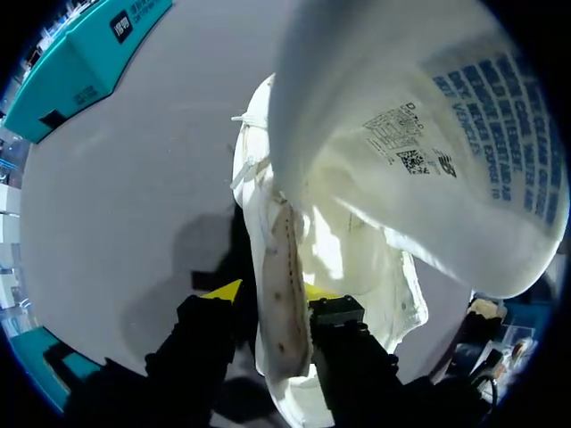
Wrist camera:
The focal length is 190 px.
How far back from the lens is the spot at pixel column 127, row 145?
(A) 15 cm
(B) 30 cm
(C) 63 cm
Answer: A
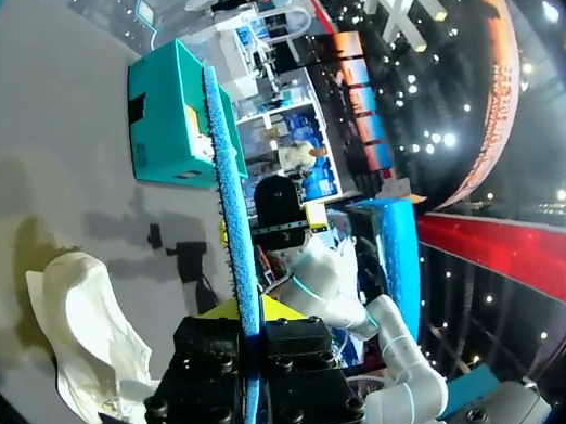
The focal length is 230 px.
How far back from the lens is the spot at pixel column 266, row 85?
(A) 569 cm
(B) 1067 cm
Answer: A
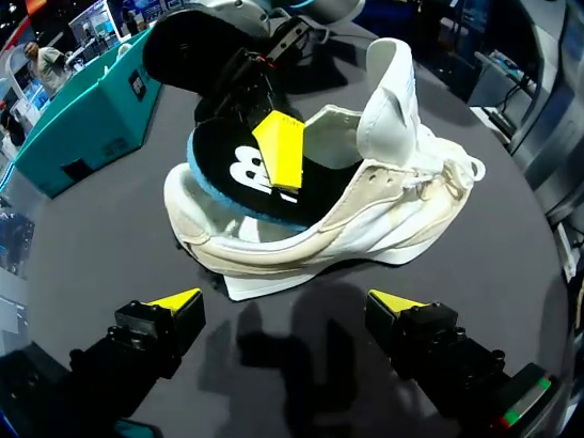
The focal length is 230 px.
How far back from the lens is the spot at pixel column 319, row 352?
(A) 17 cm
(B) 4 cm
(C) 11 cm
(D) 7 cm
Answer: A
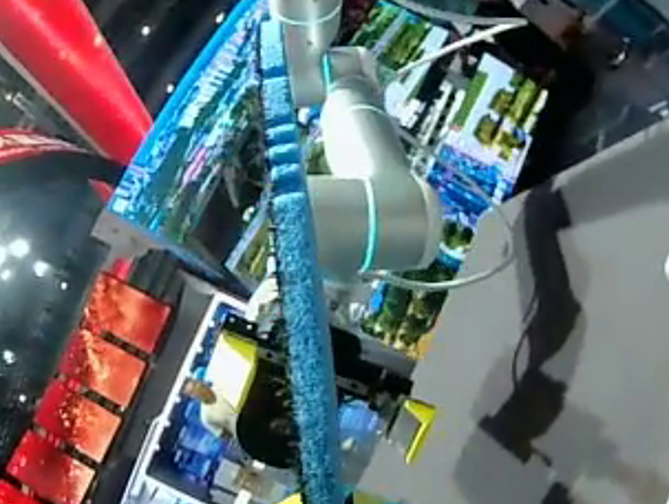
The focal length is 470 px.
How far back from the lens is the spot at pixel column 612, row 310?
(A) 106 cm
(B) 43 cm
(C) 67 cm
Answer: B
